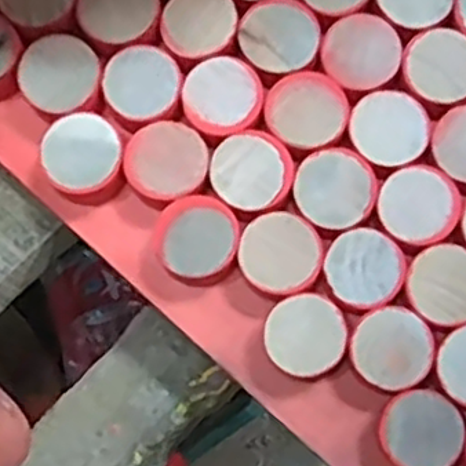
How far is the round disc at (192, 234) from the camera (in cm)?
22.2
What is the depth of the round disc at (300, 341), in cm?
21.9
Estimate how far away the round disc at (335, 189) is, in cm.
21.9
